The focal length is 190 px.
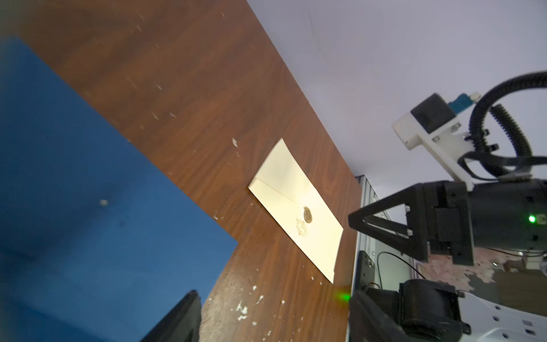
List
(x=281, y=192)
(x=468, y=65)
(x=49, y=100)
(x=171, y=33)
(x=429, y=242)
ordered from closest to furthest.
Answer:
(x=49, y=100) → (x=429, y=242) → (x=171, y=33) → (x=281, y=192) → (x=468, y=65)

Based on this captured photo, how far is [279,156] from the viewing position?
304mm

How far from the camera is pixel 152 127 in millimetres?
178

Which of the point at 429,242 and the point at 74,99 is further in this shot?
the point at 429,242

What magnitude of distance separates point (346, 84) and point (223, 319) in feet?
1.387

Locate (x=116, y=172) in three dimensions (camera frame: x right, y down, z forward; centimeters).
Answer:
(-12.3, -0.9, 15.0)

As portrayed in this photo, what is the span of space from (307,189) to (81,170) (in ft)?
0.936

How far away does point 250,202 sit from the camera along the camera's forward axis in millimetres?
244

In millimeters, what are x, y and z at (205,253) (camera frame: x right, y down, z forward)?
(-67, 63, 188)

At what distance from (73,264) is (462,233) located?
0.288 metres

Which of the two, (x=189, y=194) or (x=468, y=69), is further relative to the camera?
(x=468, y=69)

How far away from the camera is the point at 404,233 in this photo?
196 mm

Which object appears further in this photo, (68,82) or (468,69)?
(468,69)

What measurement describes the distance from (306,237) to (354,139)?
28.3 centimetres

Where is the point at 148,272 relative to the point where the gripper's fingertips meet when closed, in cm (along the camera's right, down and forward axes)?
(-10.0, 1.4, 5.6)

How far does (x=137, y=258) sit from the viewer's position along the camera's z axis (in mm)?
149

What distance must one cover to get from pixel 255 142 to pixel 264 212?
0.093 m

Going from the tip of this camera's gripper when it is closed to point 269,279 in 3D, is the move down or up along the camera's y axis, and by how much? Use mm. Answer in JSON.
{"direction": "down", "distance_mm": 60}

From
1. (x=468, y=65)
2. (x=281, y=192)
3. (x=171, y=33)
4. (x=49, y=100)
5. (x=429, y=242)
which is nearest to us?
(x=49, y=100)

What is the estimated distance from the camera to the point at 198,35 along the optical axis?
24.0 centimetres

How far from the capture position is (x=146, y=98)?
18.0 cm

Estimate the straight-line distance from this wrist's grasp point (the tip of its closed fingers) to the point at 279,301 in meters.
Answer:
0.172

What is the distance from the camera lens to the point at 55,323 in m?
0.113

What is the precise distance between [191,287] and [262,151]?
7.06 inches

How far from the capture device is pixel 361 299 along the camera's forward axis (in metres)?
0.084

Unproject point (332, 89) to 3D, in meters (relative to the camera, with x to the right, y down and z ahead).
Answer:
(0.124, -0.187, 0.404)

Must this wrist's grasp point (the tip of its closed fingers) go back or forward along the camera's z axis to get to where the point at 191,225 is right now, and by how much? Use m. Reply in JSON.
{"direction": "forward", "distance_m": 0.088}
